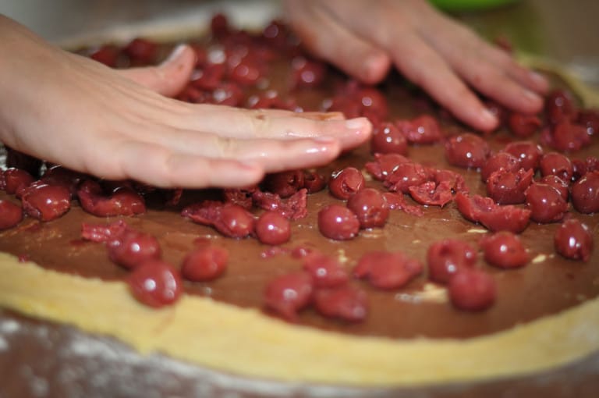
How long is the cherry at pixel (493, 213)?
26 millimeters.
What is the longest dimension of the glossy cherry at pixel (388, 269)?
21 millimeters.
